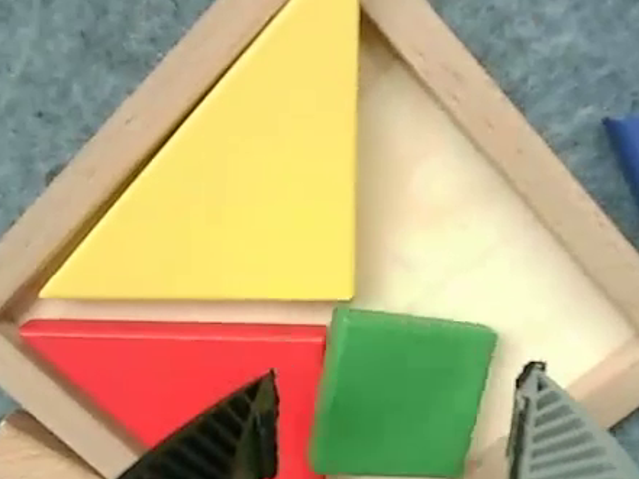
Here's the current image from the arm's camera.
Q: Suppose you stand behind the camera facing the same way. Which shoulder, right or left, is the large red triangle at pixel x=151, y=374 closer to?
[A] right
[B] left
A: B
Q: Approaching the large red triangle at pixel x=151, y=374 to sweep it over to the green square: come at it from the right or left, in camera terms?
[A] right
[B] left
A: B
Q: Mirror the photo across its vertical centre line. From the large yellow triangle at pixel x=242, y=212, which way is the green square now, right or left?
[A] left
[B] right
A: A
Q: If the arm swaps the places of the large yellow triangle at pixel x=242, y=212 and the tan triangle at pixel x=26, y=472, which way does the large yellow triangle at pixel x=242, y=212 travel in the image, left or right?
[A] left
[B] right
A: A
